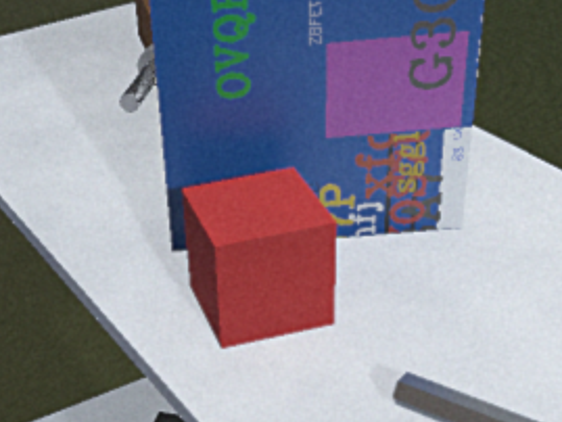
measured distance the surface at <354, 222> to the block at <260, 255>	62 millimeters.
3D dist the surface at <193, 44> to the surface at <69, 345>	2094 millimeters.
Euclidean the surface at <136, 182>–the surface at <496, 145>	125 millimeters.
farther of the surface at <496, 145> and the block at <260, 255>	The surface at <496, 145>.
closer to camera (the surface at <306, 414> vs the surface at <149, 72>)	The surface at <306, 414>.
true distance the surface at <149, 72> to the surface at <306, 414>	203 millimeters.
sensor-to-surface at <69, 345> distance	2304 millimeters.
